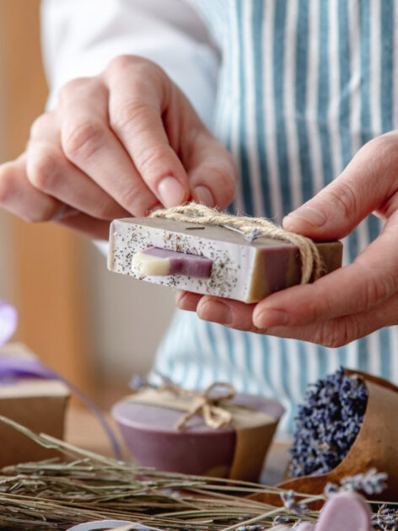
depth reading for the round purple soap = 51.3 cm.
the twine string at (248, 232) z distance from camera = 43.5 cm.
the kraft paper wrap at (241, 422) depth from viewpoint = 52.1 cm.
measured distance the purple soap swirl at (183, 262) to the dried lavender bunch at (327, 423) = 10.7 cm.
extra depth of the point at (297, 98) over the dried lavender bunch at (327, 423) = 19.8 cm.
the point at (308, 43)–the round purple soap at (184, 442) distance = 27.8 cm.
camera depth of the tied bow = 53.2 cm.
